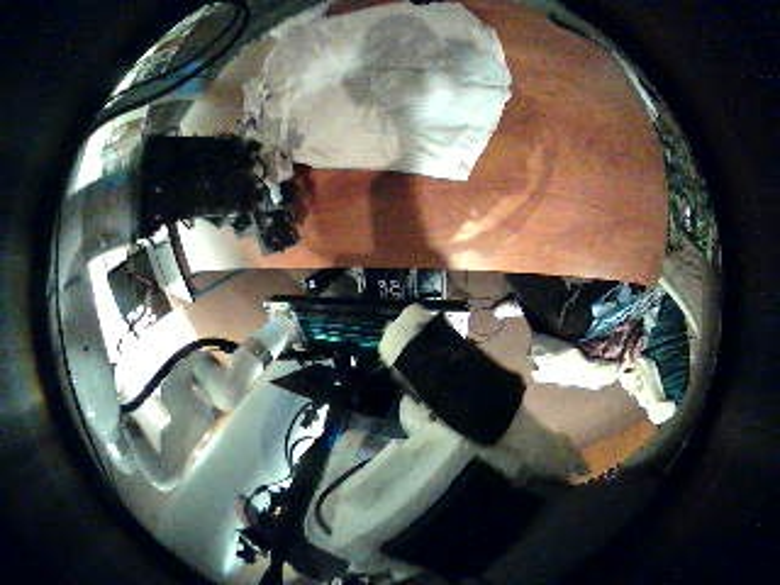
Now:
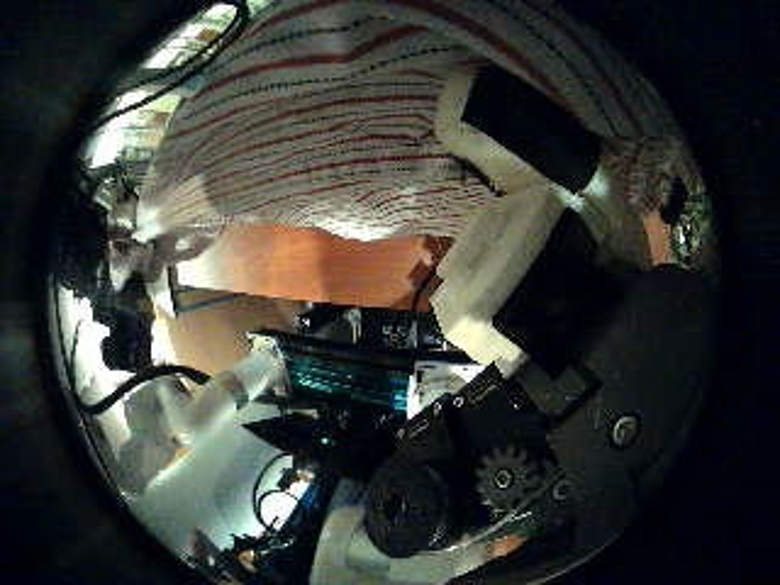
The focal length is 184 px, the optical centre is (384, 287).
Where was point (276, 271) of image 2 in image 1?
hidden
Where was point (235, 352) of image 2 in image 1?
[254, 320]
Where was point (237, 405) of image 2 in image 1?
[263, 366]
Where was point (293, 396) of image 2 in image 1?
[310, 349]
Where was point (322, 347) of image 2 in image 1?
[331, 304]
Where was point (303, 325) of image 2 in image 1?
[310, 288]
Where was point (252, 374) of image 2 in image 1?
[272, 336]
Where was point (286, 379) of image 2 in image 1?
[302, 336]
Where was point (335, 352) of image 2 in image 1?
[342, 307]
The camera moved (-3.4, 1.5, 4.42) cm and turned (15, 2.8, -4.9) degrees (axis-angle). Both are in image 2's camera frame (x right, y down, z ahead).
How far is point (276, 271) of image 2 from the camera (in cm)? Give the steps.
Same point in image 1: hidden, so can't triangulate
Depth ≈ 31.2 cm
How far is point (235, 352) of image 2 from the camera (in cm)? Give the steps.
Same point in image 1: (254, 320)
Lens distortion: too large to triangulate
Depth ≈ 161.0 cm
